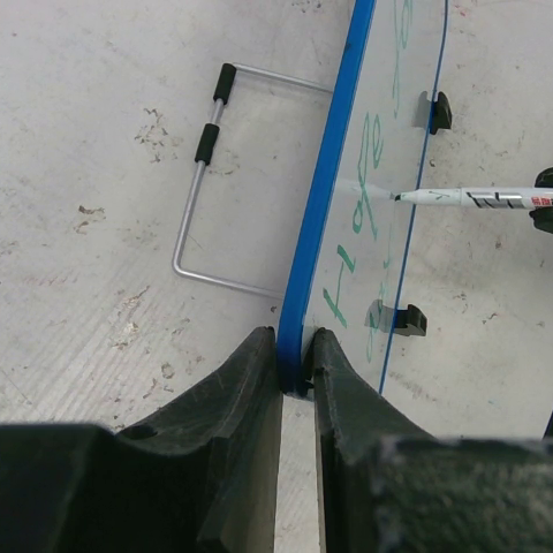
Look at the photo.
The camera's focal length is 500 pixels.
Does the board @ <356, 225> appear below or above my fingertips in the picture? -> above
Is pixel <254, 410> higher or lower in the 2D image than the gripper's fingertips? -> lower
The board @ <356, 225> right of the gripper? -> yes
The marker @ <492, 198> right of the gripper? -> yes
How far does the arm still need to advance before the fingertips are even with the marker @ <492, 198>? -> 10.1 centimeters
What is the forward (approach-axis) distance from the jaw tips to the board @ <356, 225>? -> 3.6 centimeters
